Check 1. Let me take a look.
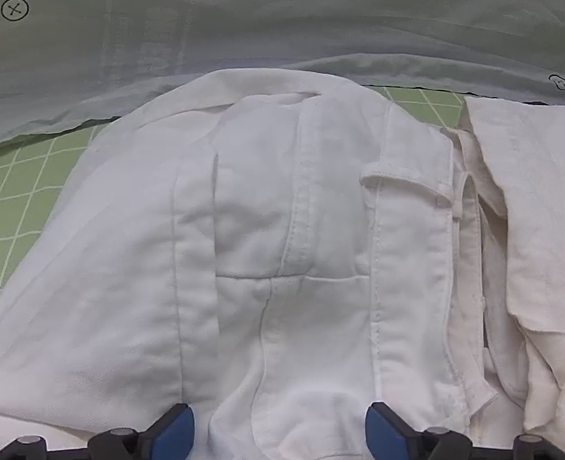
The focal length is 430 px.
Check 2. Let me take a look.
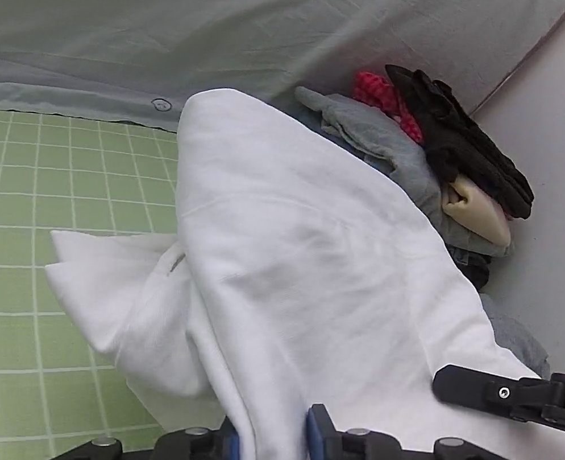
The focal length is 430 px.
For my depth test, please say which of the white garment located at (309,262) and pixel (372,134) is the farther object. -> pixel (372,134)
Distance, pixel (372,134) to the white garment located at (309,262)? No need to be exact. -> 37 cm
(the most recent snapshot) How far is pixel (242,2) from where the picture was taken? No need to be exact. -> 50 cm
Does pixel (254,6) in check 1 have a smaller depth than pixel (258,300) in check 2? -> no
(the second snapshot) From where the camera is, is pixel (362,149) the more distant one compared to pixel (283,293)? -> yes
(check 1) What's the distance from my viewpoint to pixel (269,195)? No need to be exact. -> 17 cm
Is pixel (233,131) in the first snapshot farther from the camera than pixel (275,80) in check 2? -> no
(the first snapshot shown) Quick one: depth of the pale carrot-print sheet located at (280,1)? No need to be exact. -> 37 cm
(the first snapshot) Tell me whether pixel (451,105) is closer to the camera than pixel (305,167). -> no
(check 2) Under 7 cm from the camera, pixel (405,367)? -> no
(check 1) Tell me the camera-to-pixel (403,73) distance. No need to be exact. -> 41 cm
